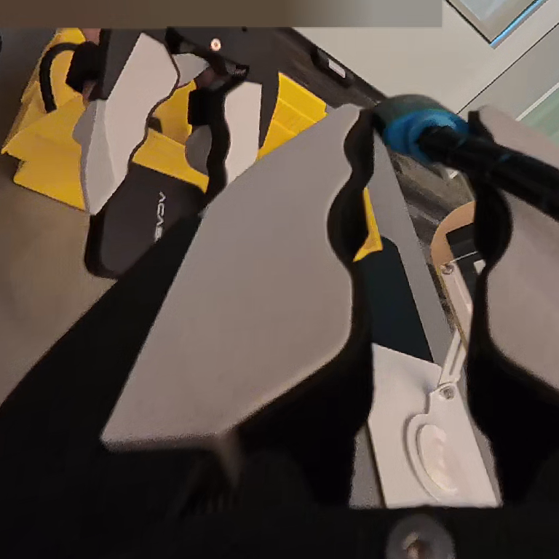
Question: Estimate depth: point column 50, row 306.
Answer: Approx. 0.440 m

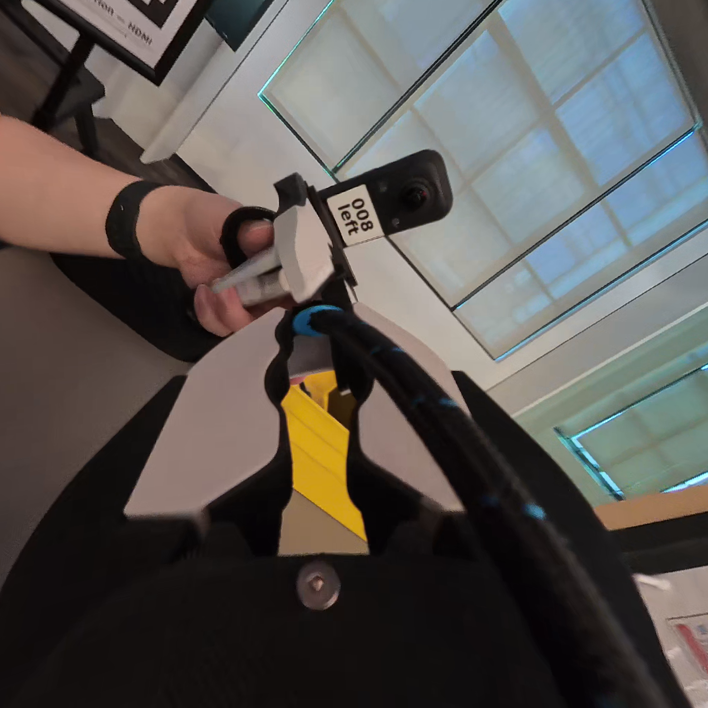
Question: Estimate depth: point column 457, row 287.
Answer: Approx. 3.210 m

